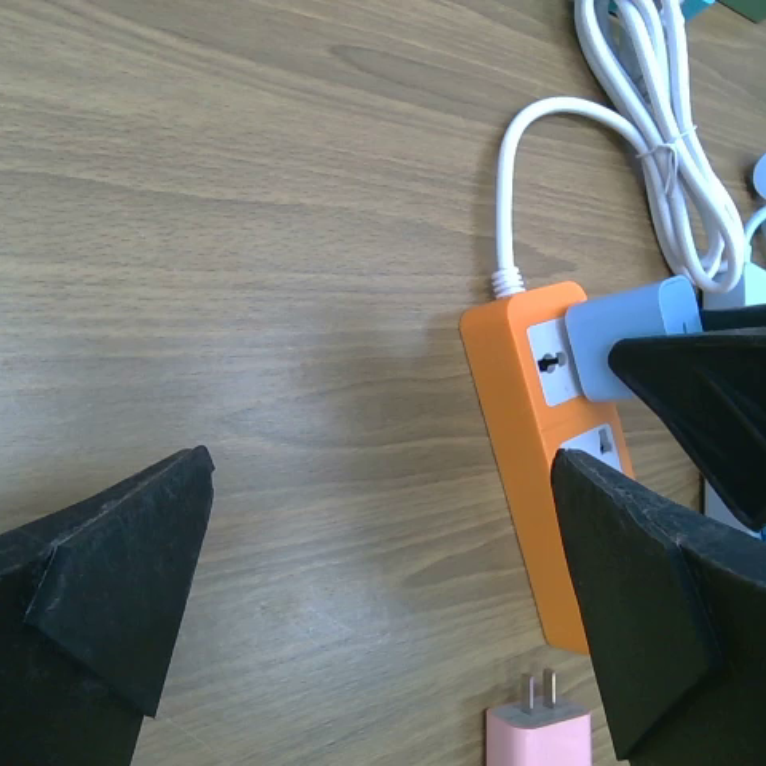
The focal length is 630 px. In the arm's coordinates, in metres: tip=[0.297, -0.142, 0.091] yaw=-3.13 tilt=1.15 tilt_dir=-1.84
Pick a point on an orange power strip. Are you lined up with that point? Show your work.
Orange power strip: at (538, 414)
Spot straight below the gripper: (268, 475)
Offset right in the image ≈ 0.099 m
Offset up in the image ≈ 0.024 m
Image right, in the arm's axes = (cos(yaw), sin(yaw)) = (cos(-3.13), sin(-3.13)) = (-1.000, -0.012)
Image up, in the arm's axes = (-sin(yaw), cos(yaw)) = (0.012, -1.000)
Move = offset right × image right + offset up × image up = 0.099 × (-1.000, -0.012) + 0.024 × (0.012, -1.000) = (-0.099, -0.025) m
Goal = tip + move = (0.297, -0.142) + (-0.099, -0.025) = (0.198, -0.167) m
Length of the move = √((-0.099)² + (-0.025)²) = 0.102 m
Lined up (within 0.02 m)? 0.102 ≥ 0.02, so no
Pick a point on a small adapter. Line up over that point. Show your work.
Small adapter: at (541, 730)
Spot straight below the gripper: (268, 475)
Offset right in the image ≈ 0.104 m
Offset up in the image ≈ -0.097 m
Image right, in the arm's axes = (cos(yaw), sin(yaw)) = (cos(-3.13), sin(-3.13)) = (-1.000, -0.012)
Image up, in the arm's axes = (-sin(yaw), cos(yaw)) = (0.012, -1.000)
Move = offset right × image right + offset up × image up = 0.104 × (-1.000, -0.012) + (-0.097) × (0.012, -1.000) = (-0.105, 0.096) m
Goal = tip + move = (0.297, -0.142) + (-0.105, 0.096) = (0.192, -0.046) m
Length of the move = √((-0.105)² + 0.096²) = 0.142 m
Lined up to begin with (within 0.02 m)? 0.142 ≥ 0.02, so no
